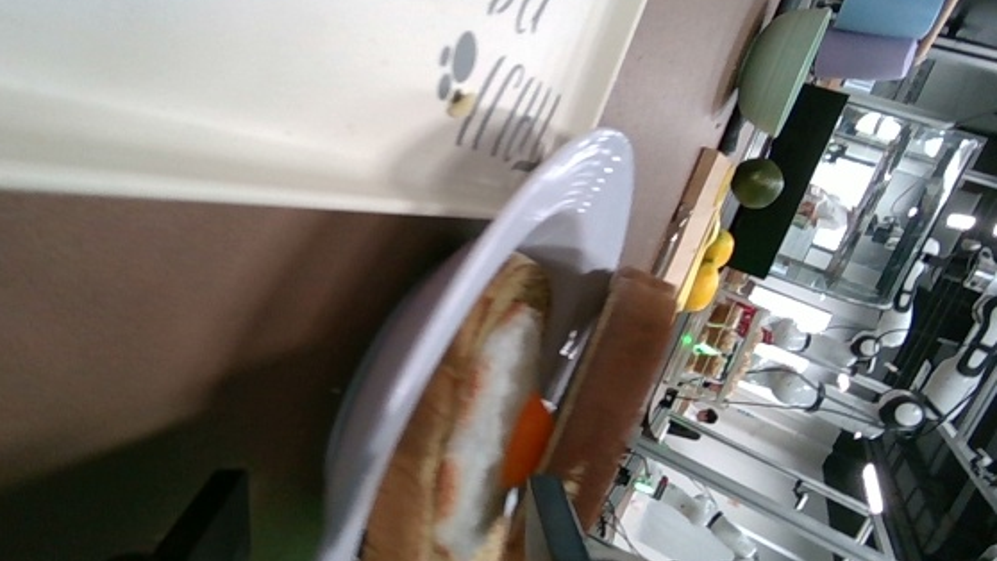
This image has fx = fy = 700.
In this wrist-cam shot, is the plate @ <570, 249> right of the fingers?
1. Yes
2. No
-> 1. Yes
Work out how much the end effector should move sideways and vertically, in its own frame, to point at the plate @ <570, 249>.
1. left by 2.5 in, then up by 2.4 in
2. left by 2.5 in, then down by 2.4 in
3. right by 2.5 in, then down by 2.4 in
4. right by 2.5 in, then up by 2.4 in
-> 4. right by 2.5 in, then up by 2.4 in
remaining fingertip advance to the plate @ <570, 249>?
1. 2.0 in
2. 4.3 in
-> 2. 4.3 in
